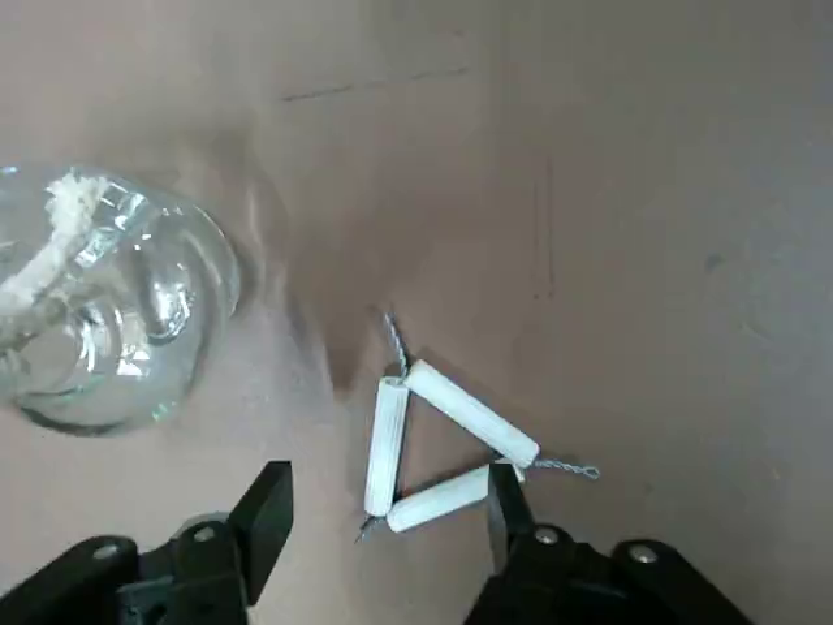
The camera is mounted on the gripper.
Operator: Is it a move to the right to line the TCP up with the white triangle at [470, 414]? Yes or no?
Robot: yes
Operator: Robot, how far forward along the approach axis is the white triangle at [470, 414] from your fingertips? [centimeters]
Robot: 3.1
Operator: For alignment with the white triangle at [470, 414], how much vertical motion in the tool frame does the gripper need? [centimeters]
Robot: up 1.2
